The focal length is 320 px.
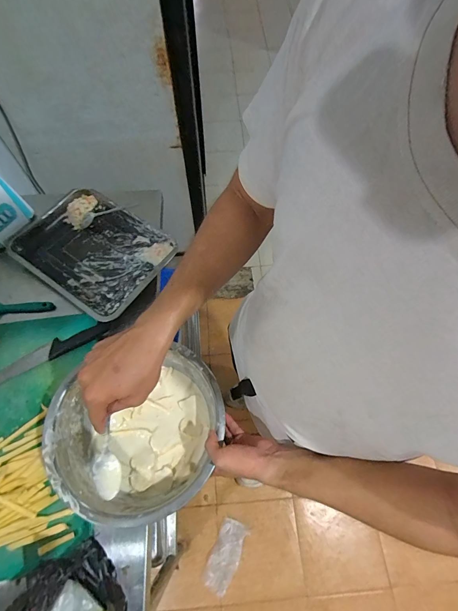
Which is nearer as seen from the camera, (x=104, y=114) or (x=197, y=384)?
(x=197, y=384)

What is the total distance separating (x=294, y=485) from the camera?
1.380 feet

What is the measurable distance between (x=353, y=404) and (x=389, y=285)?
0.393 feet

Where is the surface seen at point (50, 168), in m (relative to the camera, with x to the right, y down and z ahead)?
(-0.593, -0.458, 1.066)

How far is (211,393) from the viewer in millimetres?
544

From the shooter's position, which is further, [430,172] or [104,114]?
[104,114]

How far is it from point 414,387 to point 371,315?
52mm

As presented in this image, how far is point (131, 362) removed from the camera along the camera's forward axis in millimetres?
361

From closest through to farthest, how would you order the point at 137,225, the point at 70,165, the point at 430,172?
the point at 430,172 → the point at 137,225 → the point at 70,165

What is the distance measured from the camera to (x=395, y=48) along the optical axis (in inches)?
6.83

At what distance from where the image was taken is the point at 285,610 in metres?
1.08

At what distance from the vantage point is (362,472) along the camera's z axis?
386 mm

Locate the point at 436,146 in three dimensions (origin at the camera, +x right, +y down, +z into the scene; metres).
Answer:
(0.102, -0.078, 0.155)

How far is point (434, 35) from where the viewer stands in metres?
0.15

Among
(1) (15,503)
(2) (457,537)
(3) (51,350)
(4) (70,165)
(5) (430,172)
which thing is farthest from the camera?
(4) (70,165)

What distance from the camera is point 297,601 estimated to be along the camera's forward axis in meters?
1.09

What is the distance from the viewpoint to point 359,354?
0.766ft

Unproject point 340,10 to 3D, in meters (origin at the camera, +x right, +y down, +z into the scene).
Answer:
(0.071, -0.188, 0.201)

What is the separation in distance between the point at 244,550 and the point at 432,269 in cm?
134.4

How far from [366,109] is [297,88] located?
0.298 feet

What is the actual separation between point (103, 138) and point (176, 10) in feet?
1.47

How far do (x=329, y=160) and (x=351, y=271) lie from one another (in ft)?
0.24

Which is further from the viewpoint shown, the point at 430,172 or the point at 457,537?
the point at 457,537
